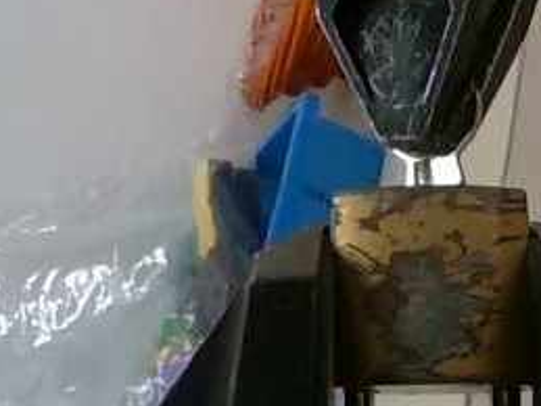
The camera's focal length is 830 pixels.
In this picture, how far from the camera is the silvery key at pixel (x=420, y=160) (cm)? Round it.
It's 10 centimeters away.

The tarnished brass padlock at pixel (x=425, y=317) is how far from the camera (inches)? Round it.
It's about 3 inches away.

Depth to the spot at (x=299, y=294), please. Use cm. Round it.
It's 8 centimeters away.

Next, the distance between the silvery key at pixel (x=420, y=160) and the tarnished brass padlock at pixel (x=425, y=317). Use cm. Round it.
About 2 centimeters, straight-line.

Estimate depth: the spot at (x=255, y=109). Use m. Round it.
Approximately 0.56 meters.

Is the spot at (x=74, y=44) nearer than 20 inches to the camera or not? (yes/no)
No

